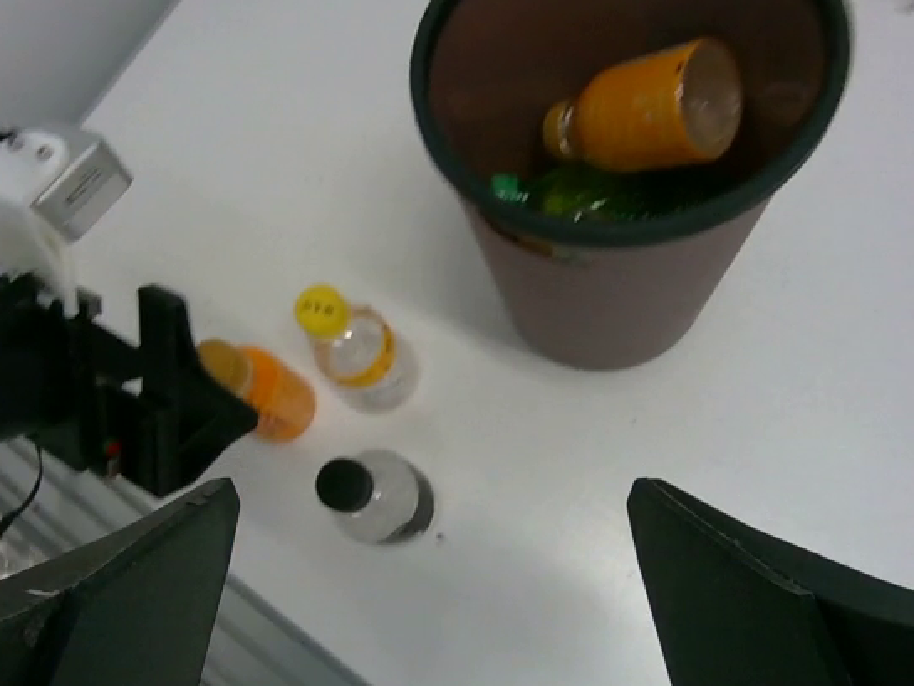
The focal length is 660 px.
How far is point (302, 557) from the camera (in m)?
0.511
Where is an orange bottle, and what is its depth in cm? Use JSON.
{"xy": [250, 373], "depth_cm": 45.8}
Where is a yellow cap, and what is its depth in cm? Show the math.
Pixel: (321, 309)
Endpoints: (303, 293), (341, 331)
Apparent size = √((341 - 303)² + (331 - 293)²) = 54 px
Real size ≈ 3.4 cm
Distance = focal length × real size / apparent size = 660 × 3.4 / 54 = 41.6 cm
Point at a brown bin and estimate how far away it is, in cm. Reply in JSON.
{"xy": [604, 294], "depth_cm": 34.8}
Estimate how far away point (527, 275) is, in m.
0.355
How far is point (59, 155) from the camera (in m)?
0.256
